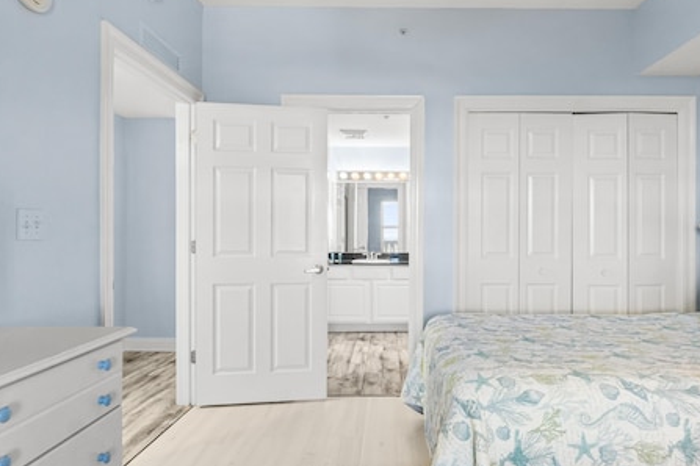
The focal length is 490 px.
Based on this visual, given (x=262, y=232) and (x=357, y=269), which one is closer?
(x=262, y=232)

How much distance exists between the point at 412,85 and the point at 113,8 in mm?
1881

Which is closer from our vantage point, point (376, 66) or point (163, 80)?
point (163, 80)

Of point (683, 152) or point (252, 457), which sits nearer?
point (252, 457)

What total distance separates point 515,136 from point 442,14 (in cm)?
102

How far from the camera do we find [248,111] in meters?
3.34

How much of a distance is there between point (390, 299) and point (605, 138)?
3092 millimetres

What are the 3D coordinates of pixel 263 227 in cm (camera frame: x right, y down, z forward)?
(-57, -4, 335)

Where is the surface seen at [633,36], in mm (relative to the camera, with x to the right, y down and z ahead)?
(2035, -1408, 3326)

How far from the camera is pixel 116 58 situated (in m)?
2.51

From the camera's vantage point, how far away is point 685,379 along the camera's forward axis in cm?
159

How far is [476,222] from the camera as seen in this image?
3444mm

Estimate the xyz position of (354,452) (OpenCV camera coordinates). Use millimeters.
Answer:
(33, 1178, 2602)

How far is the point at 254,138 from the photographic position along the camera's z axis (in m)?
3.35

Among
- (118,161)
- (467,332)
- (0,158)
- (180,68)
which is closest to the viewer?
(0,158)

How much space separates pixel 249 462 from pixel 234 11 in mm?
2970

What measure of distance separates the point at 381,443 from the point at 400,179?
422 cm

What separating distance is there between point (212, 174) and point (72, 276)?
133 centimetres

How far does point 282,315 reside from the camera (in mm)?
3366

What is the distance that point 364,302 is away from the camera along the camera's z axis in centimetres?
575

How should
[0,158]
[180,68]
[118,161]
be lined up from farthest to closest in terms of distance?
[118,161], [180,68], [0,158]

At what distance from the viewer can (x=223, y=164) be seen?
3.32m

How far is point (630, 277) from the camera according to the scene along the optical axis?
3.35 metres
